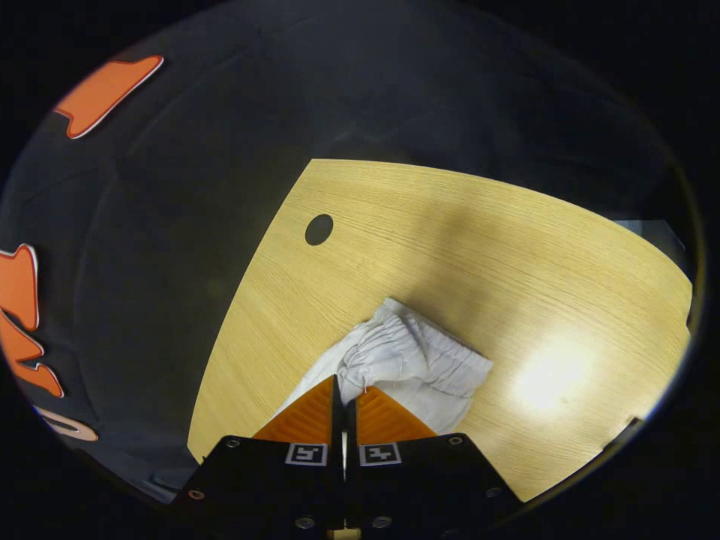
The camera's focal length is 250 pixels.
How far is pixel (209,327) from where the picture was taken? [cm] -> The camera is 41.6 centimetres from pixel (209,327).
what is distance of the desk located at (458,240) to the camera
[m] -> Roughly 0.234 metres from the viewpoint.
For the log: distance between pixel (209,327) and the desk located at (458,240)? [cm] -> It comes to 48.2 centimetres.
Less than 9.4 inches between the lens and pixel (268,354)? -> nope
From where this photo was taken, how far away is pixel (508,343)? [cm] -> Roughly 17.6 centimetres.
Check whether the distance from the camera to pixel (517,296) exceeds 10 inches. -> nope
